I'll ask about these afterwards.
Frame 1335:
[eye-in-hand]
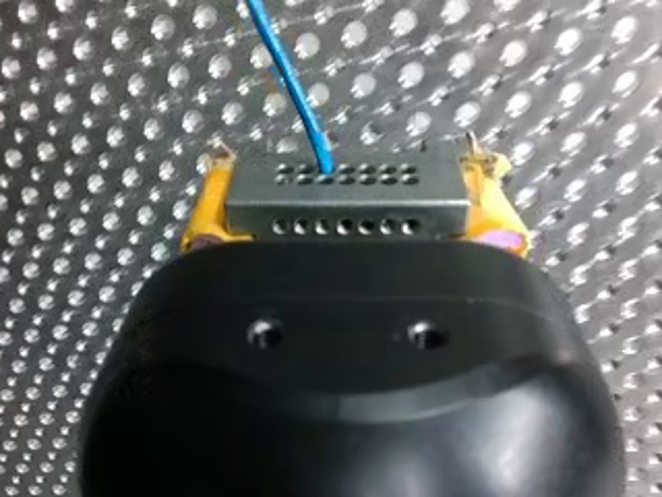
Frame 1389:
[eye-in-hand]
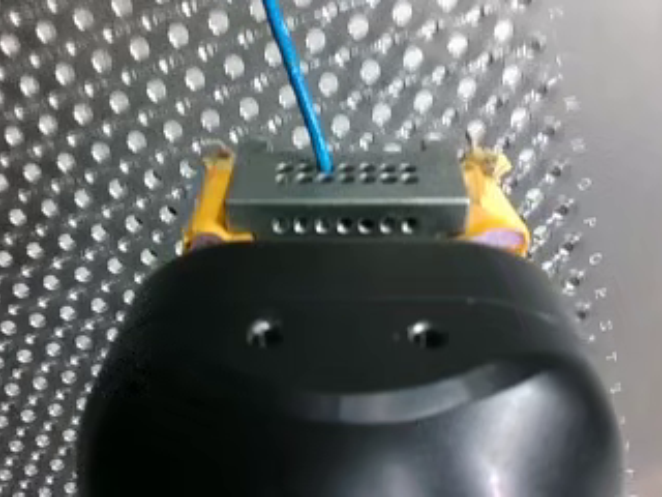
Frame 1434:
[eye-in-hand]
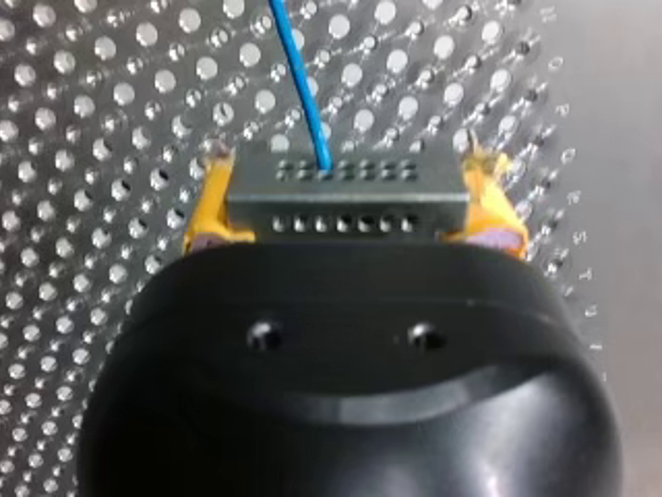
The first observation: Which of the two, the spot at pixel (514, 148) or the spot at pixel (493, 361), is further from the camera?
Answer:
Between the spot at pixel (514, 148) and the spot at pixel (493, 361), the greater distance from the camera belongs to the spot at pixel (514, 148).
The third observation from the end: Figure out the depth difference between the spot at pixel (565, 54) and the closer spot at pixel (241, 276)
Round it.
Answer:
The camera's distance to the spot at pixel (565, 54) is greater than its distance to the spot at pixel (241, 276) by 15 centimeters.
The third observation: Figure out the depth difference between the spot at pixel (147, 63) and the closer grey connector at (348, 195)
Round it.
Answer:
Compared with the grey connector at (348, 195), the spot at pixel (147, 63) is farther from the lens by 15 centimeters.
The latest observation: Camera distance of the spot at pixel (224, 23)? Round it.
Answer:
Seen from the camera, the spot at pixel (224, 23) lies at a depth of 26 centimeters.
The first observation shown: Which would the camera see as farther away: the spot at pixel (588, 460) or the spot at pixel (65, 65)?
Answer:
Of the spot at pixel (588, 460) and the spot at pixel (65, 65), the one farther from the camera is the spot at pixel (65, 65).
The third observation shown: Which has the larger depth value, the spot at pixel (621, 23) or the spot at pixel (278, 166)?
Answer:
Measured from the camera, the farther of the spot at pixel (621, 23) and the spot at pixel (278, 166) is the spot at pixel (621, 23).
